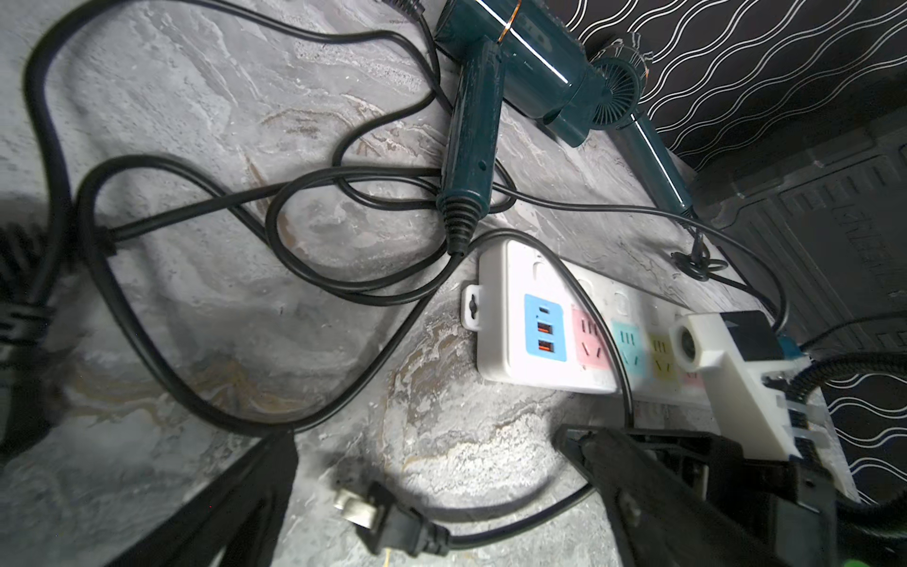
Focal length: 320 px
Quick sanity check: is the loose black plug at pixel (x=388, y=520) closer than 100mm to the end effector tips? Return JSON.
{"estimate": true}
